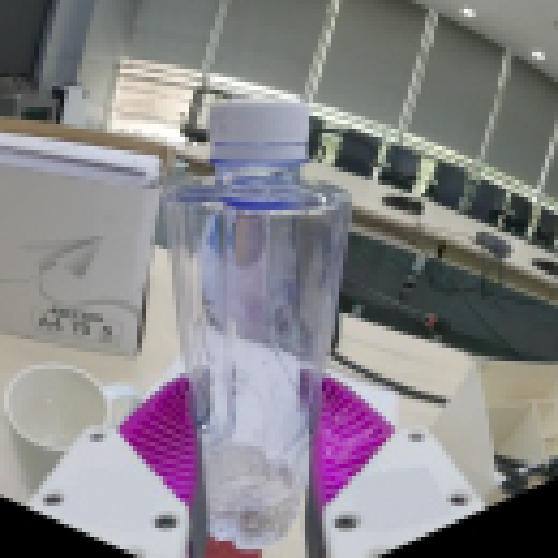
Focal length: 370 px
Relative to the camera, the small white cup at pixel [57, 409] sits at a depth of twenty-six centimetres.
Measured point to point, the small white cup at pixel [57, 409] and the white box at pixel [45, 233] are seventeen centimetres apart.
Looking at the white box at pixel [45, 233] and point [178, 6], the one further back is point [178, 6].
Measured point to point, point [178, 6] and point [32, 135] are four hundred ninety-three centimetres apart.
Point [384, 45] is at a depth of four hundred fourteen centimetres.
